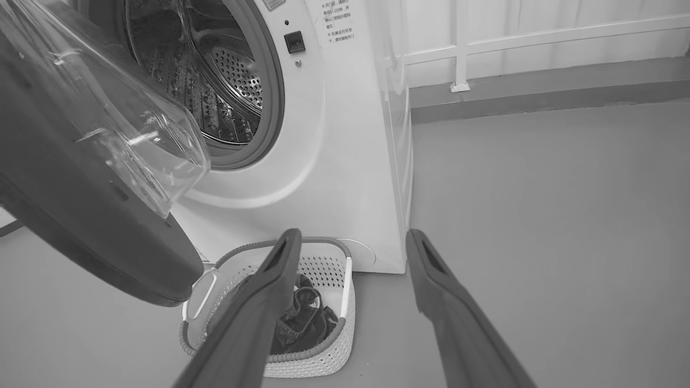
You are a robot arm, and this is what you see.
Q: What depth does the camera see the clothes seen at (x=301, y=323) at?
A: about 0.428 m
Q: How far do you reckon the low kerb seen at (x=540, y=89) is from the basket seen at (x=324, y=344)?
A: about 1.003 m
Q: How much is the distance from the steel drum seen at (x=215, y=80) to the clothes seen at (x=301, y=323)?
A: about 0.536 m
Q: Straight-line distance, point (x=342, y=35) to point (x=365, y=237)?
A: about 0.324 m
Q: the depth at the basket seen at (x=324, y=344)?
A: about 0.342 m
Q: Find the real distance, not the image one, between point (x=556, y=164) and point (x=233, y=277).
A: about 0.801 m
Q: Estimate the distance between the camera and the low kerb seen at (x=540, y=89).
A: about 0.854 m
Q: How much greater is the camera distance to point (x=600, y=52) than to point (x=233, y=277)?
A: about 0.345 m
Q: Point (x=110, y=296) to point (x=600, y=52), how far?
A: about 1.706 m
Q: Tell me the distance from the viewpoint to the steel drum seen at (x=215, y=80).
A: about 0.587 m
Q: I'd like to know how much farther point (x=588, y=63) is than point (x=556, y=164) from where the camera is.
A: about 0.249 m
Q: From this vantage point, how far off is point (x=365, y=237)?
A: about 0.481 m
